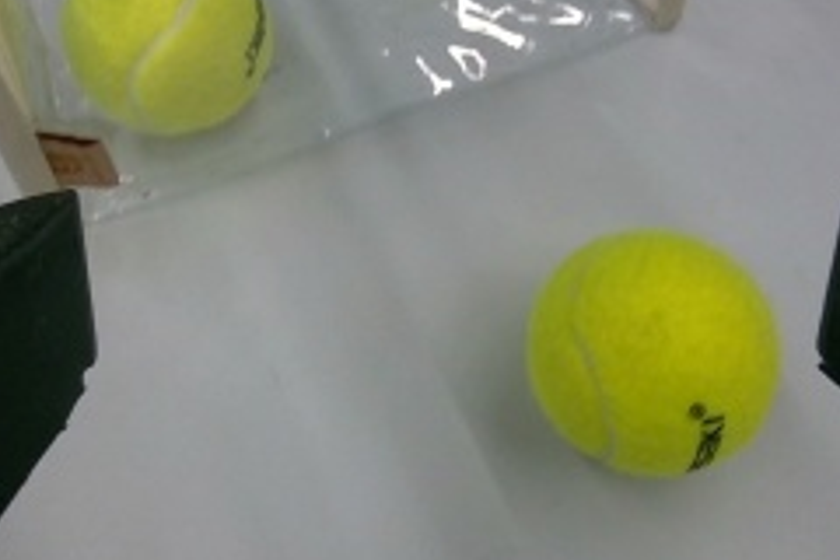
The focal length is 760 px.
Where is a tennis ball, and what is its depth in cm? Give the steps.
Location: (652, 337)
Endpoints: (526, 353), (778, 353)
Span in the image = 778 - 526 = 252 px
Real span ≈ 6.2 cm
Depth = focal length · real span / span in the image = 760 · 6.2 / 252 = 18.7 cm
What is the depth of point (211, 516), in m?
0.217
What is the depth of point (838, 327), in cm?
8.8
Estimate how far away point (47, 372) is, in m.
0.073
